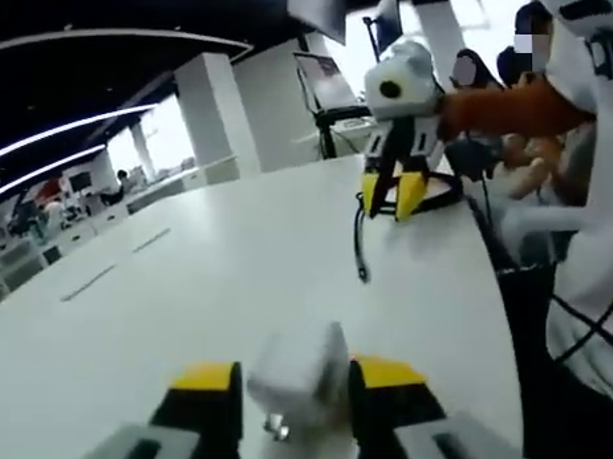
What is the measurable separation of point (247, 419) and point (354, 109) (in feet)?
2.94

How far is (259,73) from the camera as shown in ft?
15.68

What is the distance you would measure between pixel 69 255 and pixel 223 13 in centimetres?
379.7

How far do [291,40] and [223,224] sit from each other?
17.107 ft

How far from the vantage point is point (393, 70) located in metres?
0.26

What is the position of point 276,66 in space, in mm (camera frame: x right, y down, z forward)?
(-529, -3082, 4640)

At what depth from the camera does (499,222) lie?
0.41 m

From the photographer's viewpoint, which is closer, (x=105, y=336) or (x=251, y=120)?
(x=105, y=336)

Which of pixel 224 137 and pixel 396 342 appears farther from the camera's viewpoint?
pixel 224 137

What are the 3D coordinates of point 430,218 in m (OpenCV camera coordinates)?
(0.141, -0.013, 0.297)

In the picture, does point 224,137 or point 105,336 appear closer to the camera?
point 105,336

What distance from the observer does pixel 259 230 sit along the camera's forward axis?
41.2 centimetres

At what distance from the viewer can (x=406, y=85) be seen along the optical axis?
255 mm

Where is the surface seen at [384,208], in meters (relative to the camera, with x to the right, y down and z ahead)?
(0.100, -0.026, 0.349)

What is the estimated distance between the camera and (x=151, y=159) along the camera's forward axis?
5.28 metres

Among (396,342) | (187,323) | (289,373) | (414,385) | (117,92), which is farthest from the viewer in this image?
(117,92)

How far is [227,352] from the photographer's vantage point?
182 millimetres

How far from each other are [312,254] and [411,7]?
5177mm

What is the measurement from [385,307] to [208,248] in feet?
0.95

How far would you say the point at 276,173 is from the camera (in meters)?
0.89

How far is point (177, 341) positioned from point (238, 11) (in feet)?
14.15

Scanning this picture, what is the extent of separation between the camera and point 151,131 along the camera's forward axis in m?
5.05

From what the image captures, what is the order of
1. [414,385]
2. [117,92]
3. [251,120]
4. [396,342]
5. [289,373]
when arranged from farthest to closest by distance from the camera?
[251,120] > [117,92] > [396,342] > [289,373] > [414,385]
